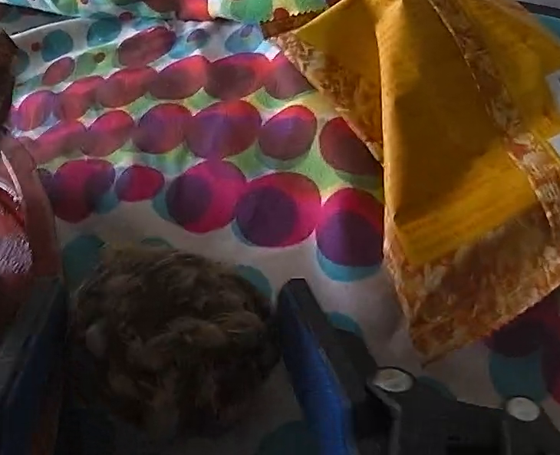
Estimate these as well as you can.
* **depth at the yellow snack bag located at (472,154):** 5 in
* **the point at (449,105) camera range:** 5 in
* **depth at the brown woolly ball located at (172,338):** 4 in
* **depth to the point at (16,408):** 3 in
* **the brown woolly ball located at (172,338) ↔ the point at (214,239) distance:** 3 in
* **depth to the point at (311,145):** 7 in
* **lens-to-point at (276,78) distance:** 8 in
